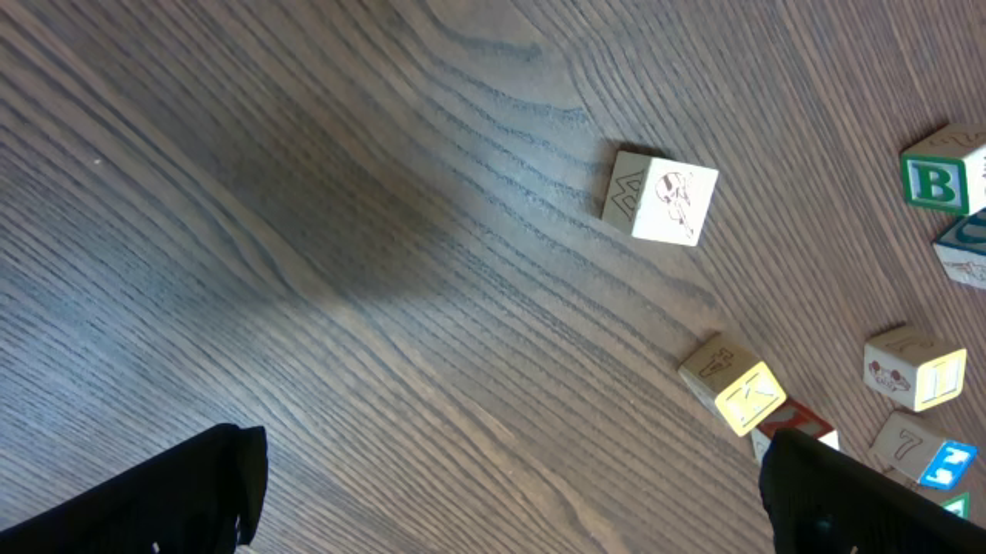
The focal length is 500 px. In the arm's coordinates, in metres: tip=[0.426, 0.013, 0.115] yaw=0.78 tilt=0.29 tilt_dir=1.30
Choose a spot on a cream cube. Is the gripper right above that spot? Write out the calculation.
Cream cube: pixel (658, 197)
Going straight down, the gripper lands at: (419, 270)
Offset right in the image ≈ 0.088 m
Offset up in the image ≈ 0.032 m
Image right, in the arm's axes = (cos(yaw), sin(yaw)) = (cos(0.78), sin(0.78)) = (0.711, 0.703)
Image up, in the arm's axes = (-sin(yaw), cos(yaw)) = (-0.703, 0.711)
Move = offset right × image right + offset up × image up = 0.088 × (0.711, 0.703) + 0.032 × (-0.703, 0.711) = (0.040, 0.085) m
New position = tip + move = (0.426, 0.013) + (0.040, 0.085) = (0.466, 0.098) m
Length of the move = √(0.040² + 0.085²) = 0.094 m
Lined up (within 0.02 m)? 0.094 ≥ 0.02, so no
